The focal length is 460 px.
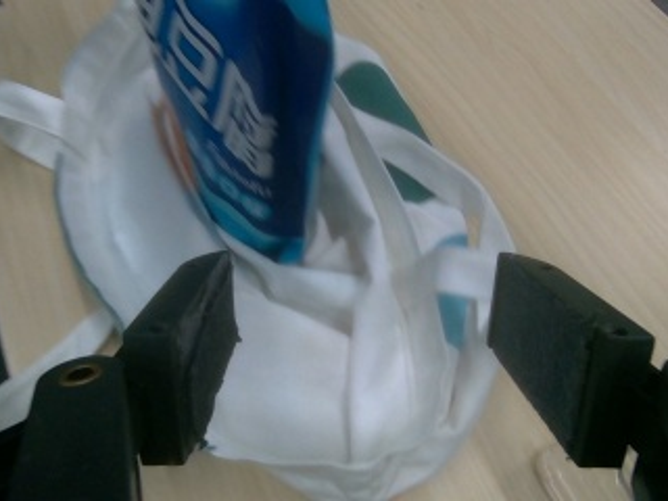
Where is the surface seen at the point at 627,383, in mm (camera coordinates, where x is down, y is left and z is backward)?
(20, -44, -69)

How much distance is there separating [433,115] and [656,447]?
1.057 ft

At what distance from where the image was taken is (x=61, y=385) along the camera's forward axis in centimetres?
6.1

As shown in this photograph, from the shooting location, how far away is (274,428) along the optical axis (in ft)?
0.80

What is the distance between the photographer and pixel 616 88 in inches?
14.95

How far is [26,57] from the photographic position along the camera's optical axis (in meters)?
0.36

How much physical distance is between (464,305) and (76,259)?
220mm

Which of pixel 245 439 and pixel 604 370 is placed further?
pixel 245 439

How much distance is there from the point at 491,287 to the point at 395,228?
63mm

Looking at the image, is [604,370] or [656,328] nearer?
[604,370]

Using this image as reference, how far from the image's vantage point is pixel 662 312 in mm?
304

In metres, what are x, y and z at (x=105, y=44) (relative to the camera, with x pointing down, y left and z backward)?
(-0.133, 0.147, -0.286)

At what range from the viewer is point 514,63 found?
1.259 feet

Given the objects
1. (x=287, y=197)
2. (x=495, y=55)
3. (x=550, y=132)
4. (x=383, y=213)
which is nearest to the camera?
(x=287, y=197)

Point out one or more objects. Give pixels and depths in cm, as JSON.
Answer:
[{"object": "bag", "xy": [297, 385], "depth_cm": 24.4}, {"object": "pouch", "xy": [245, 115], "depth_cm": 16.9}]

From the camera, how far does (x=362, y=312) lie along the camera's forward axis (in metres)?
0.24

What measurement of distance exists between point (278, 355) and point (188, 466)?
82 mm

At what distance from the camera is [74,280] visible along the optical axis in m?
0.29
